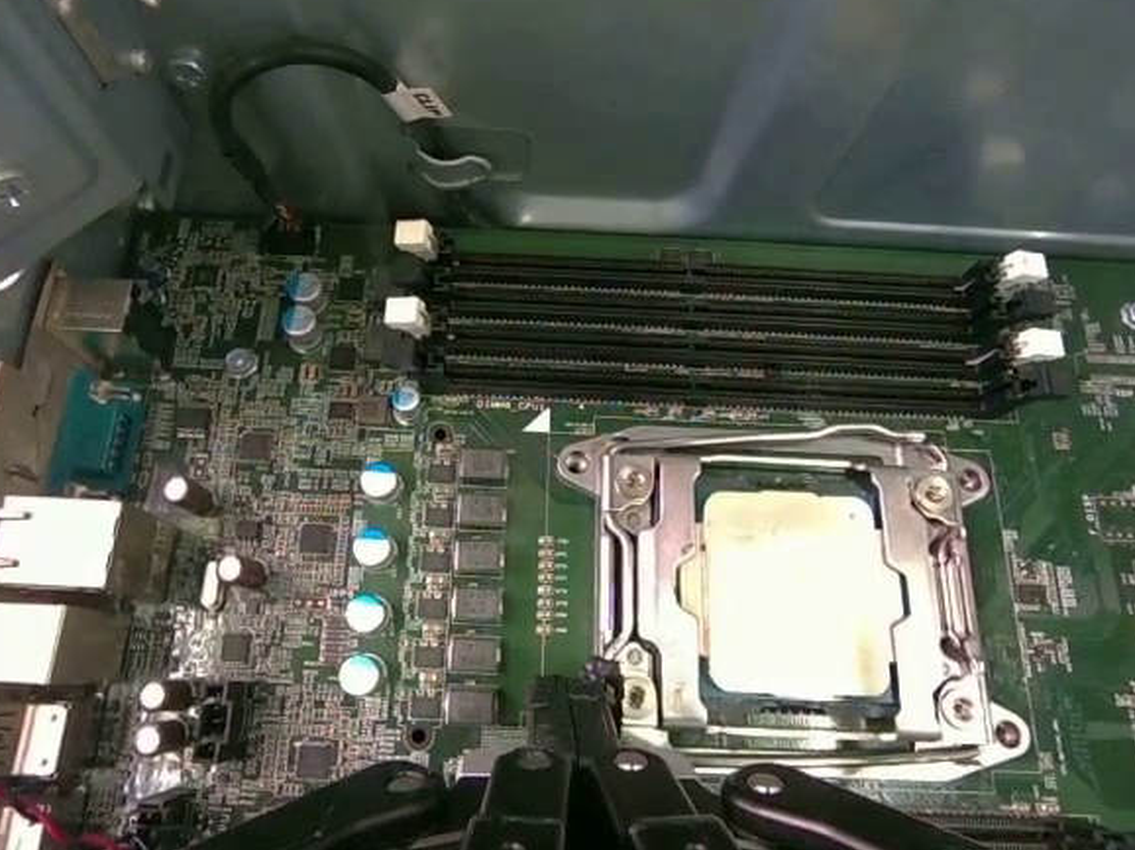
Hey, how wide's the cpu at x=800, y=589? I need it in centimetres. 5.0 cm
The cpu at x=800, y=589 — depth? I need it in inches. 6.7 in
